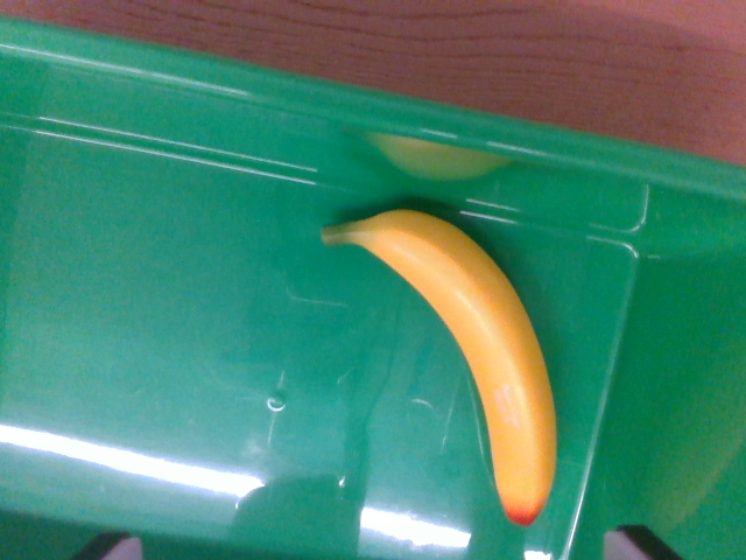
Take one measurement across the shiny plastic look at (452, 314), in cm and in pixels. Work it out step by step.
True size ≈ 15.3 cm
Edges: (384, 213), (555, 469)
Apparent size = √((555 - 384)² + (469 - 213)²) = 308 px
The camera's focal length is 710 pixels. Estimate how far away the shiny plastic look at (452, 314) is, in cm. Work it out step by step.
Distance = focal length × true size / apparent size = 710 × 15.3 / 308 = 35.3 cm
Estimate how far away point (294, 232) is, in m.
0.362
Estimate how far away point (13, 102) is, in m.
0.318
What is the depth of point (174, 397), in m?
0.371
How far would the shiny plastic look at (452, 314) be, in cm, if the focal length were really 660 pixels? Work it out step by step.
Distance = focal length × true size / apparent size = 660 × 15.3 / 308 = 32.8 cm
